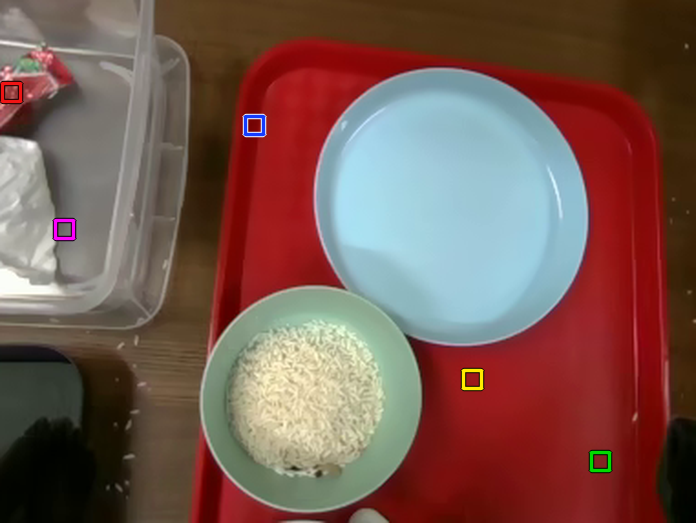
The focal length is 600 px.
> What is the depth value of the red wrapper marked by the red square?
0.355 metres
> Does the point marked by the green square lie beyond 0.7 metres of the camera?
nope
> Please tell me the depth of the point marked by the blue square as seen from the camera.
0.388 metres
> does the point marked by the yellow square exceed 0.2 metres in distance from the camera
yep
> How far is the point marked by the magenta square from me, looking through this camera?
0.363 metres
